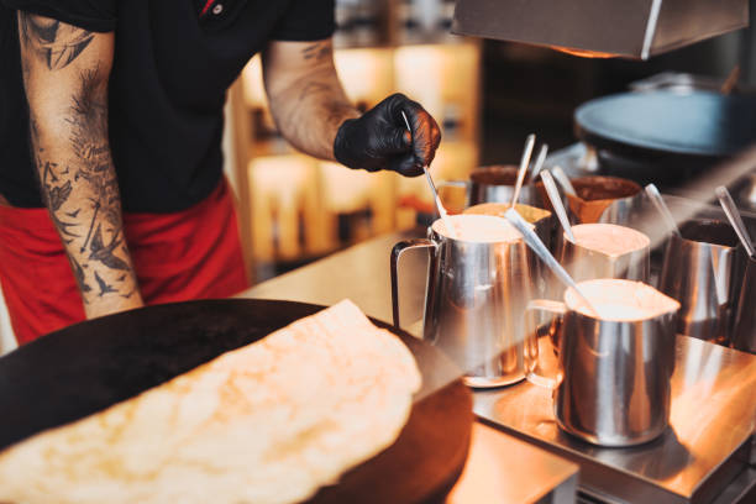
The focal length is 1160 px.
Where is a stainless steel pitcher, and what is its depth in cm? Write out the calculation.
Location: (474, 302)
Endpoints: (450, 218), (503, 384)
Apparent size = √((503 − 450)² + (384 − 218)²) = 174 px
True size ≈ 16.0 cm
Depth = focal length × true size ÷ apparent size = 1160 × 16.0 ÷ 174 = 106.7 cm
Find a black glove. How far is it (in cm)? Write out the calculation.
Location: (389, 138)
Endpoints: (334, 145), (440, 131)
Apparent size = √((440 − 334)² + (145 − 131)²) = 107 px
True size ≈ 11.6 cm
Depth = focal length × true size ÷ apparent size = 1160 × 11.6 ÷ 107 = 125.8 cm
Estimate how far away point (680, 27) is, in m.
1.043
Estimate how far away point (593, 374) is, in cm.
97.1
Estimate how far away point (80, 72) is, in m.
1.227
